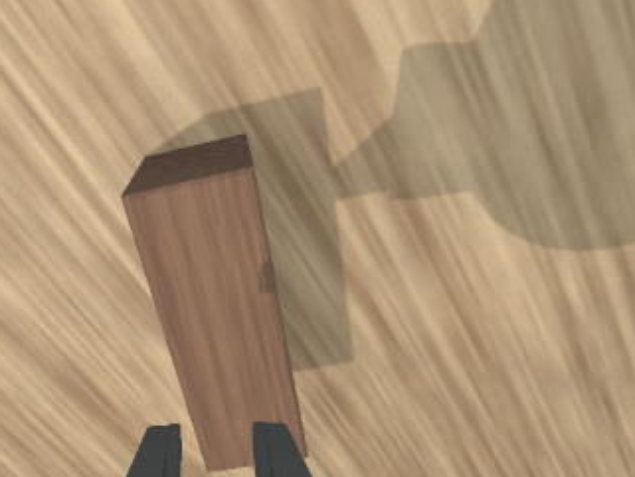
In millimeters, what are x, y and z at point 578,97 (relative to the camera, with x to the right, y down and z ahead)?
(81, -44, 200)

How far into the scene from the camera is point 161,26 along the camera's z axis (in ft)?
0.55

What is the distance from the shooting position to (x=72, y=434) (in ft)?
0.70

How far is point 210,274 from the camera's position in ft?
0.47

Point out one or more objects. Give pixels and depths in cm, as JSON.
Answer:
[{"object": "block", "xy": [216, 293], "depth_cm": 14.5}]

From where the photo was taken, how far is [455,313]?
223 mm

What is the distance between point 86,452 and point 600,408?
235 mm

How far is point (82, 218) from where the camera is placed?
0.18 meters

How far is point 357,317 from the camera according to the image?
216mm

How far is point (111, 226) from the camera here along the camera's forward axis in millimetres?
184

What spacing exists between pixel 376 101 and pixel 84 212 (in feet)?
0.36

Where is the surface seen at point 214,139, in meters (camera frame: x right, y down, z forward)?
(-0.037, -0.033, 0.181)

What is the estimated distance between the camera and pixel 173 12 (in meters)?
0.17
